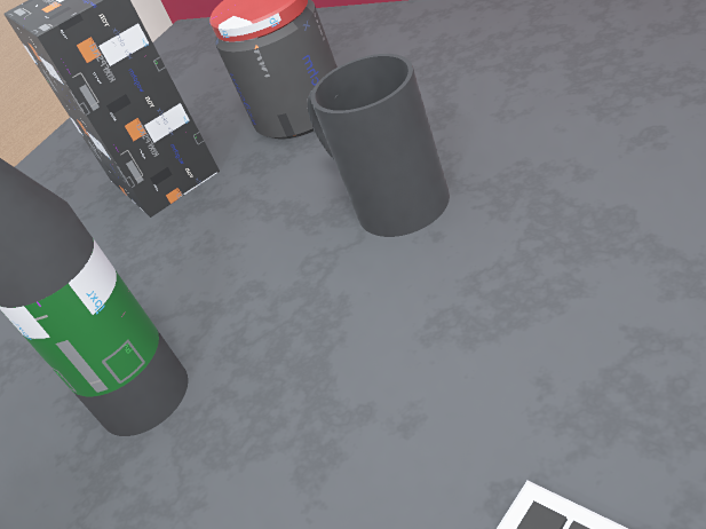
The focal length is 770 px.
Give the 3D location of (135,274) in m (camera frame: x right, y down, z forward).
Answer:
(-0.166, 0.007, 0.590)

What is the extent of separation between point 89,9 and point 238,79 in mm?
130

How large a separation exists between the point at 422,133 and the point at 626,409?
0.213m

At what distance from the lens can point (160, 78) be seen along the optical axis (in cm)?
60.0

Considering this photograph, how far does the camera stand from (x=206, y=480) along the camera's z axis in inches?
16.67

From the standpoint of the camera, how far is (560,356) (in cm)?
41.0

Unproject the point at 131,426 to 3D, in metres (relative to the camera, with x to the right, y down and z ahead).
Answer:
(-0.132, 0.096, 0.460)

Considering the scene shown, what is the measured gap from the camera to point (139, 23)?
1.880 ft

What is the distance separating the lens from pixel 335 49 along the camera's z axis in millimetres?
768

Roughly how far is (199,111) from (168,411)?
0.382m

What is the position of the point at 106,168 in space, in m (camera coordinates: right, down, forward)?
(-0.216, -0.084, 0.679)

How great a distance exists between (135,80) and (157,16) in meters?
0.774

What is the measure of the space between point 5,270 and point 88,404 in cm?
10.9

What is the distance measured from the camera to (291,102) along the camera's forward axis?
637mm

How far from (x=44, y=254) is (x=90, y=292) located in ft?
0.115

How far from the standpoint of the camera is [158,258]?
1.956 feet

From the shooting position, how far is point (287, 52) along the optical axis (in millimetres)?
612

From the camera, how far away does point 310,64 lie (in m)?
0.628
